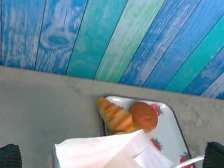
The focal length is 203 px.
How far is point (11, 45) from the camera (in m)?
0.546
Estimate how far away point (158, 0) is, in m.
0.516
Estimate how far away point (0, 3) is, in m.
0.462
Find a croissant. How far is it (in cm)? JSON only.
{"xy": [116, 116], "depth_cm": 53.3}
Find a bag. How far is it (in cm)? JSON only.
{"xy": [115, 166], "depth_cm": 33.1}
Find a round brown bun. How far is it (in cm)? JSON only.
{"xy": [142, 116], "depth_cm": 57.6}
